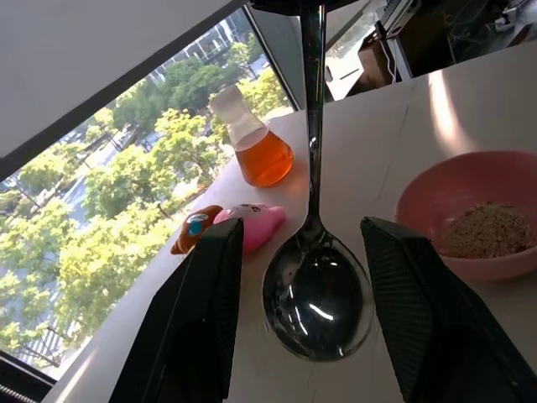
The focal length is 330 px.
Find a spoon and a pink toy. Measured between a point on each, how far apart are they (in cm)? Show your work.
Spoon: at (317, 301), depth ≈ 10.4 cm
Pink toy: at (262, 220), depth ≈ 42.8 cm
Gap in the image plane ≈ 2.7 cm
Depth gap = 42.8 − 10.4 = 32.4 cm
Distance = √(gap in the image plane² + depth gap²) = √(2.7² + 32.4²) = 32.5 cm
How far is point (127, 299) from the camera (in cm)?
59.0
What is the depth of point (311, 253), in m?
0.111
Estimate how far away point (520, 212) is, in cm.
27.3
